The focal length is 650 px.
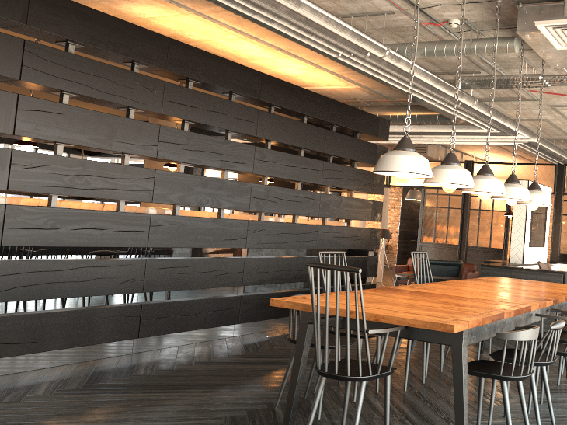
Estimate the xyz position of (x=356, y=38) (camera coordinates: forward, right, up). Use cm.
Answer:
(513, 58, 139)

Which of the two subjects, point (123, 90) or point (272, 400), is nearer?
point (272, 400)

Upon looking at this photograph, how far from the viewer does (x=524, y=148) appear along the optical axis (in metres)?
10.2

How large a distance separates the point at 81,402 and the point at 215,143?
278 cm

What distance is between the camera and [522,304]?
415 centimetres

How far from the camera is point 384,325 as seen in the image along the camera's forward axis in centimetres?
361

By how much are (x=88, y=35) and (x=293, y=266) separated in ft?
10.9

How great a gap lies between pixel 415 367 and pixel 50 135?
3465 millimetres

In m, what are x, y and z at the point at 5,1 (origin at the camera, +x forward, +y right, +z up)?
(4.94, -1.82, 1.43)

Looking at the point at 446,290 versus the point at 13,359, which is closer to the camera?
the point at 446,290

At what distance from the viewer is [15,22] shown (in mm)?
5030

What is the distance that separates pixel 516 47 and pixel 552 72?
5.64ft

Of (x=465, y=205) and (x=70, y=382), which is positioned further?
(x=465, y=205)

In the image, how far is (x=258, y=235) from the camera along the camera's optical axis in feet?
23.2

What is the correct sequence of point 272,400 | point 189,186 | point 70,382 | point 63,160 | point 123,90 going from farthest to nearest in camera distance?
point 189,186
point 123,90
point 63,160
point 70,382
point 272,400

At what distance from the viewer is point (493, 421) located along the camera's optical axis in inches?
163

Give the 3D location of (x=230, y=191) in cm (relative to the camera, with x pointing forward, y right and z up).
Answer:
(672, -49, 21)

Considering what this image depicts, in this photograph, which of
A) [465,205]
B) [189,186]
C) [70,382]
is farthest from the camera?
[465,205]

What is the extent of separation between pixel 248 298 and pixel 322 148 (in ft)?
6.65

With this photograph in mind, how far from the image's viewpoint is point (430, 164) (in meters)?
13.6

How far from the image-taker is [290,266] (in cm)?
753

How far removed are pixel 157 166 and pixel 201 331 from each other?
3.53 m

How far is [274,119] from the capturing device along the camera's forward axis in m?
7.16
